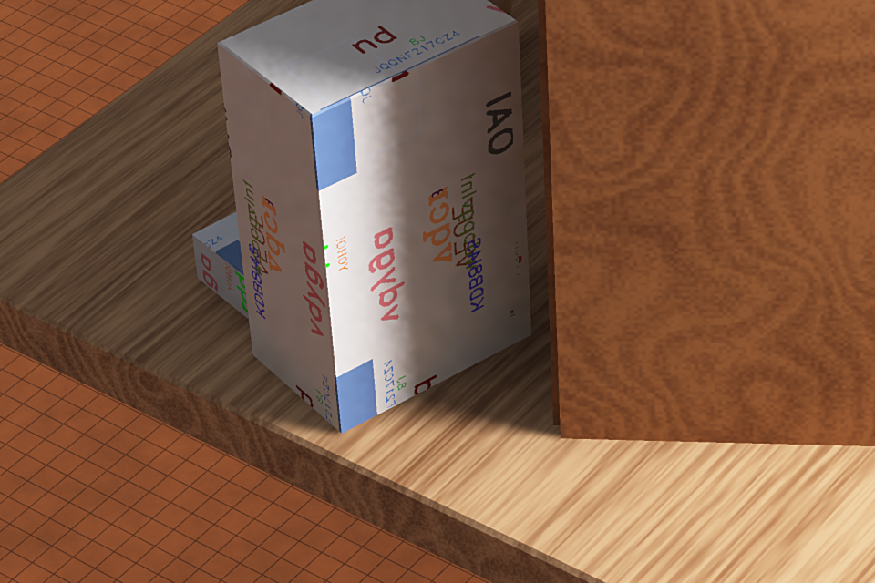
**Question:** Is the gap between the camera and point (87, 278) smaller than 2 m? Answer yes or no.
**Answer:** Yes.

**Question:** depth from camera for the box at (378, 195)
Report lengths in meters.
**Answer:** 1.22 m.

**Question:** More than 2 m between the camera and point (454, 108)? Answer yes or no.
**Answer:** No.

**Question:** Along the viewing direction, how far away is point (163, 198)? Report lengths in meters.
**Answer:** 1.41 m.

**Question:** Identify the one closer to the camera: point (531, 203) or point (272, 116).
**Answer:** Point (272, 116).

**Question:** From the camera, how far is point (239, 41)? Report lengths in meters.
**Answer:** 1.22 m.

**Question:** Are the camera and point (612, 180) separated by more than 0.5 m? Answer yes or no.
**Answer:** Yes.

